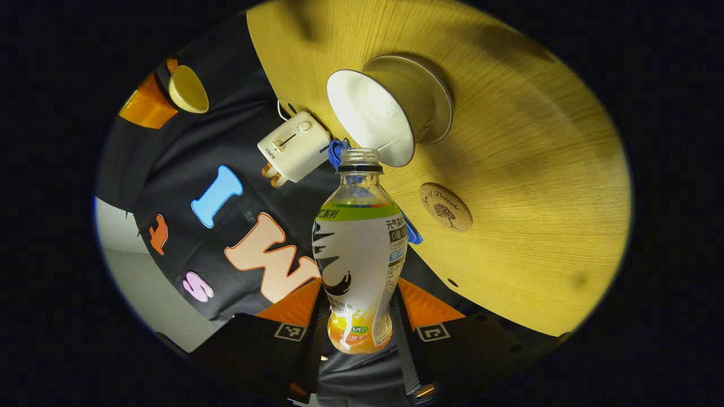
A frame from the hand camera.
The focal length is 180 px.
The actual distance between the spot at pixel (442,306) and the spot at pixel (482,284) is close to 35.6 centimeters.
Straight-line distance, the spot at pixel (274,116) to the spot at pixel (480,120): 73.6 centimeters.
For the spot at pixel (274,116) versus the spot at pixel (415,295), closer to the camera is the spot at pixel (415,295).
The distance from the camera to the spot at pixel (256,96) exceeds that to the spot at pixel (480,120) by 43.6 centimeters.
